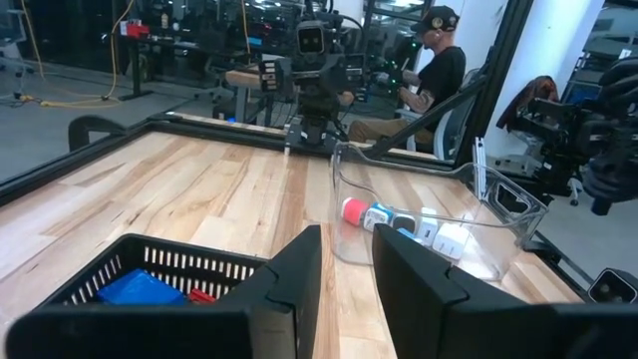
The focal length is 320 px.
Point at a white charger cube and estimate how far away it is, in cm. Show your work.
Location: (453, 235)
Opposite edges: (436, 234), (465, 246)
Apparent size = √((465 - 436)² + (246 - 234)²) = 31 px
True size ≈ 4.1 cm
Depth = focal length × true size / apparent size = 320 × 4.1 / 31 = 42.3 cm
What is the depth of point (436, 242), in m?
0.411
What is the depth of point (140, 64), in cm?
448.2
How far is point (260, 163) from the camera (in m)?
0.675
